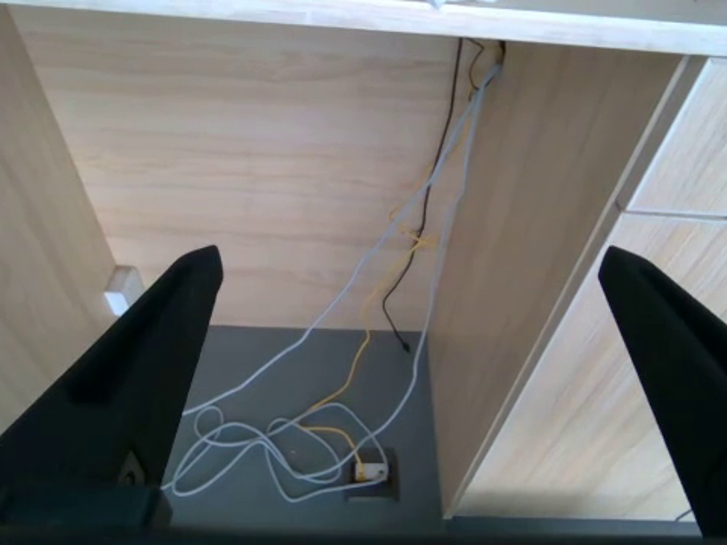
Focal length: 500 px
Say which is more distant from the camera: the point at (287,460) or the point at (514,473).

point at (287,460)

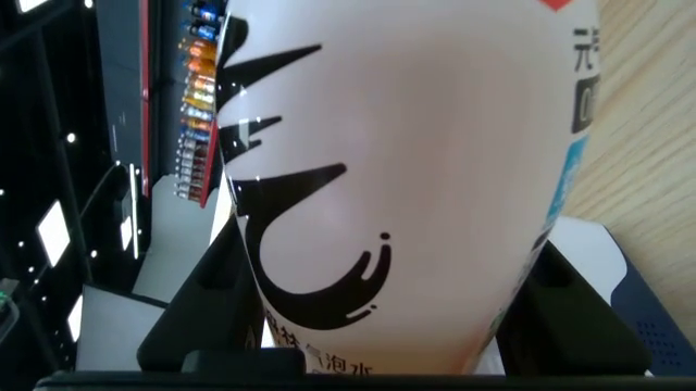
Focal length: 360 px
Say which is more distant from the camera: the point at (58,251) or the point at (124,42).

point at (58,251)

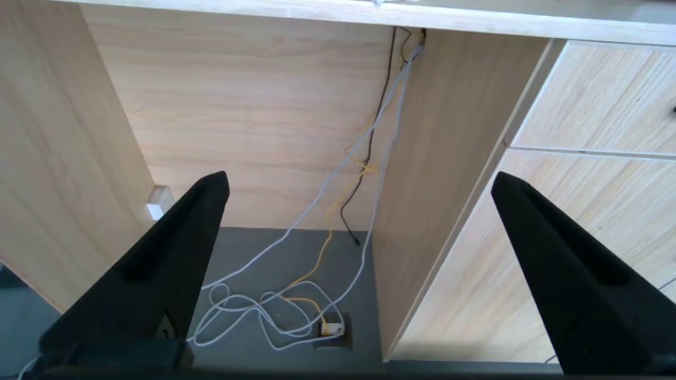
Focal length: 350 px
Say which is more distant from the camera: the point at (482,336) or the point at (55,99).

point at (482,336)

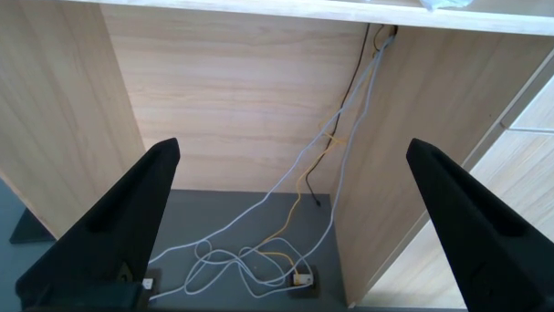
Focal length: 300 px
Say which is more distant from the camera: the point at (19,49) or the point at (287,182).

point at (287,182)

